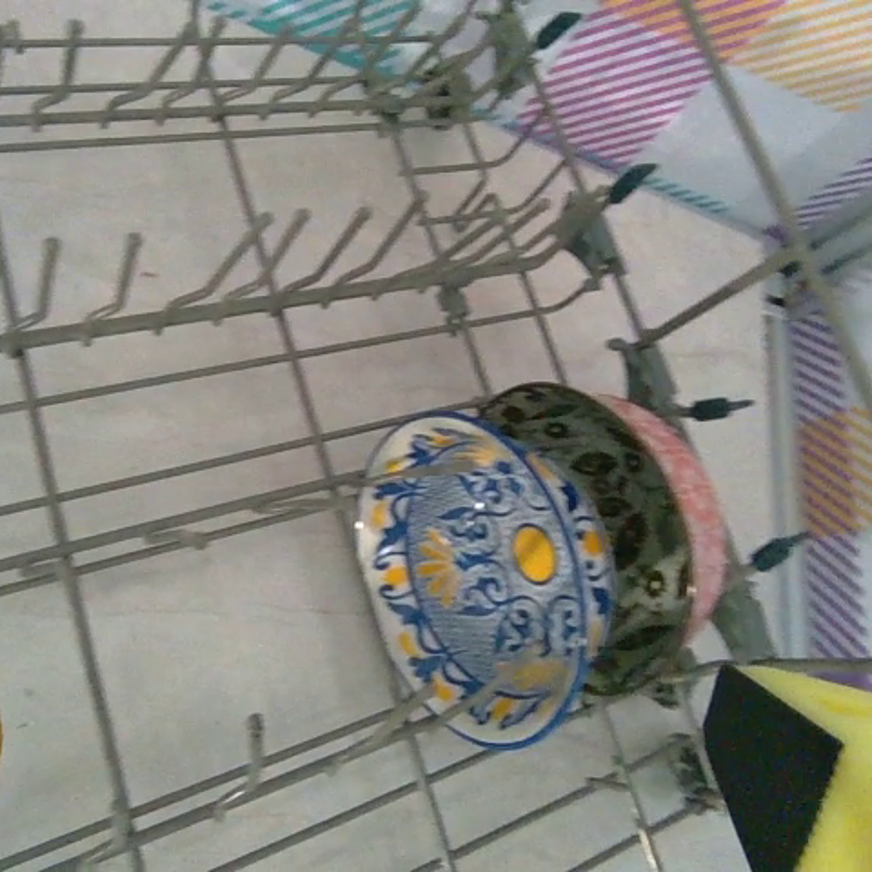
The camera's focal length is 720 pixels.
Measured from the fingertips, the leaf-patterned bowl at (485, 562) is 221 millimetres away.
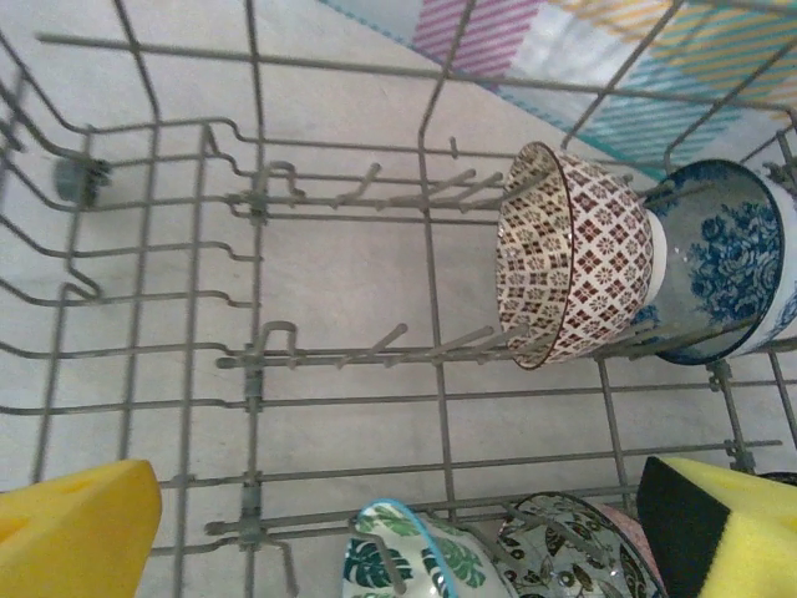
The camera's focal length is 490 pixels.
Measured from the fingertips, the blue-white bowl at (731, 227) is 299 millimetres away.
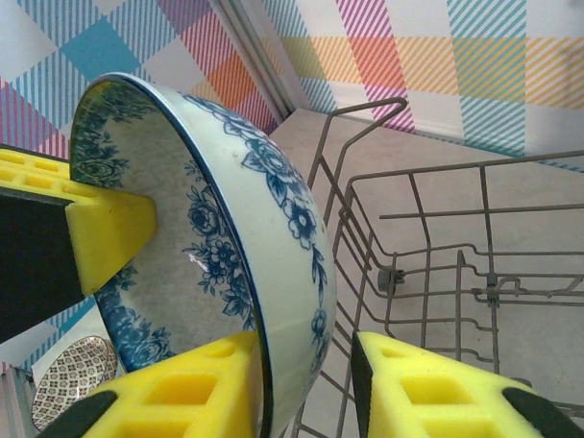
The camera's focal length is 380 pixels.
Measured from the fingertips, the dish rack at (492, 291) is 361 millimetres away.
